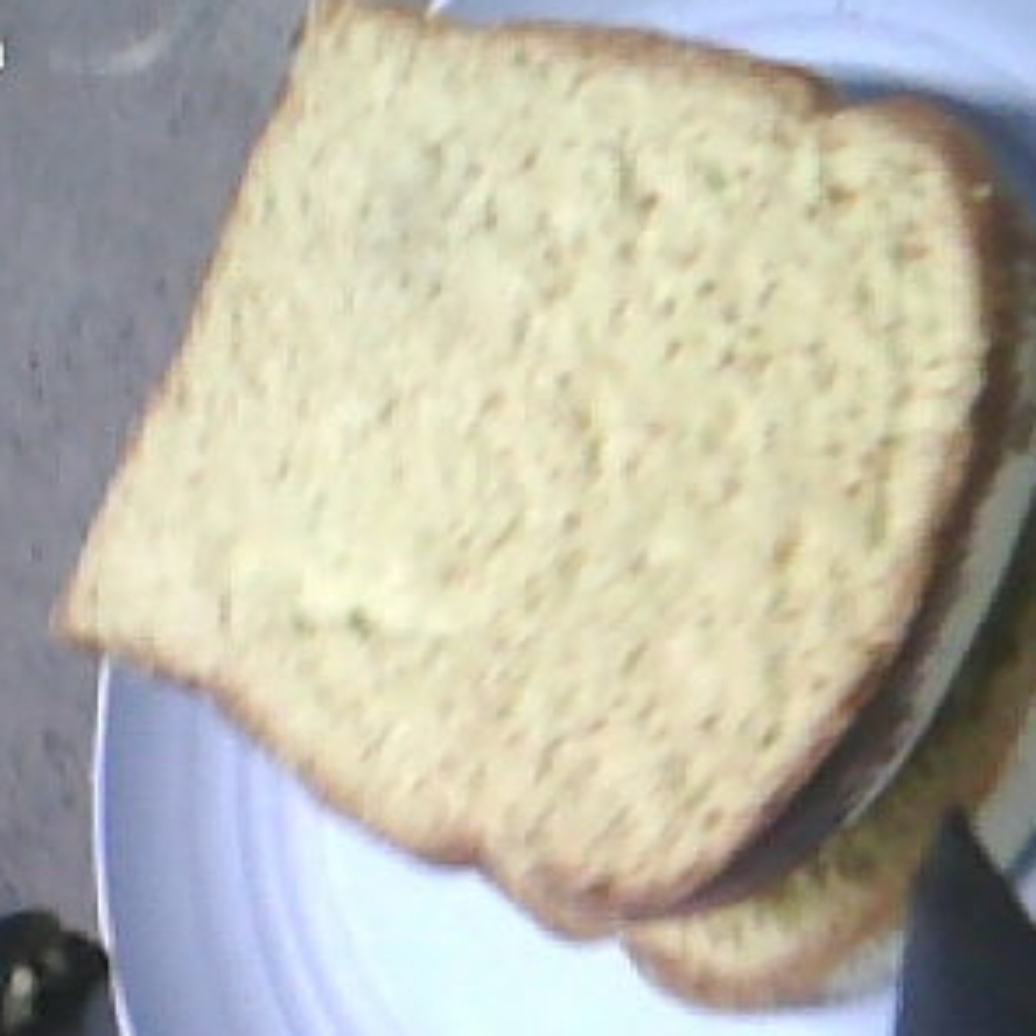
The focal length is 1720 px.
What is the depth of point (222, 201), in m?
0.396
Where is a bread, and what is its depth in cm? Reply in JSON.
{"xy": [603, 400], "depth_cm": 20.4}
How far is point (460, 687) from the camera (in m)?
0.207
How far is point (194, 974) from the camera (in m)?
0.303
